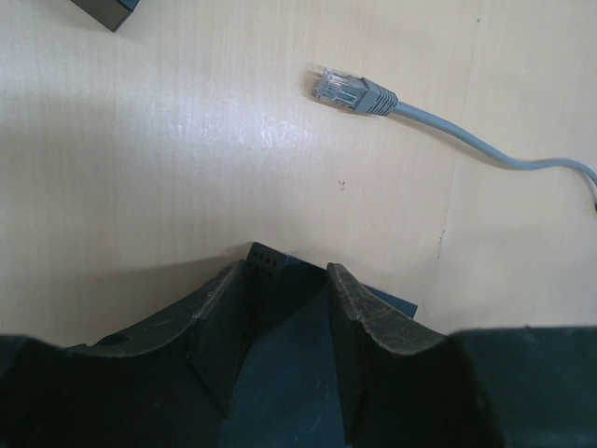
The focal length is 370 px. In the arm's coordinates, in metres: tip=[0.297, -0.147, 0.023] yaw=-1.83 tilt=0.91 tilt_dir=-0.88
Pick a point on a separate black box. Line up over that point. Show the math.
Separate black box: pixel (110, 13)
Where the gripper would land: (286, 268)
Error right in the picture ~ -0.057 m
Error up in the picture ~ 0.084 m
Picture right, in the arm's axes = (cos(yaw), sin(yaw)) = (cos(-1.83), sin(-1.83)) = (-0.256, -0.967)
Picture up, in the arm's axes = (-sin(yaw), cos(yaw)) = (0.967, -0.256)
Move = error right * picture right + error up * picture up = -0.057 * (-0.256, -0.967) + 0.084 * (0.967, -0.256) = (0.096, 0.034) m
Goal = tip + move = (0.297, -0.147) + (0.096, 0.034) = (0.393, -0.113) m
Length of the move = sqrt(0.096**2 + 0.034**2) = 0.102 m
Lined up before moving (within 0.02 m)? 0.102 >= 0.02, so no
